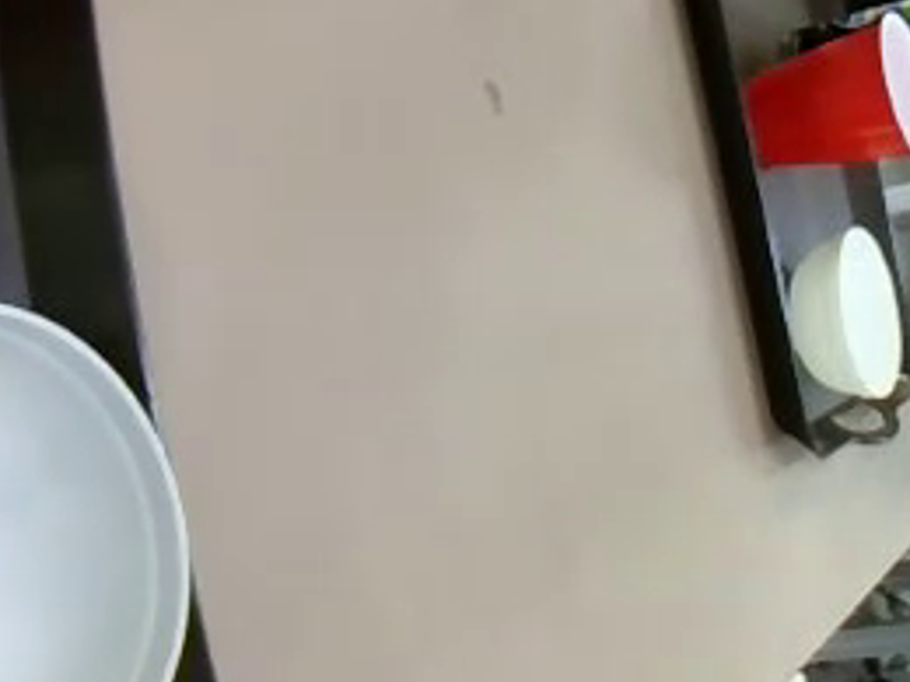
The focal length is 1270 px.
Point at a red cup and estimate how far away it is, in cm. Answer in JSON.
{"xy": [841, 106], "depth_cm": 81.4}
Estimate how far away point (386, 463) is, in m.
0.48
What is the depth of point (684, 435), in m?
0.71
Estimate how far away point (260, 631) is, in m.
0.40
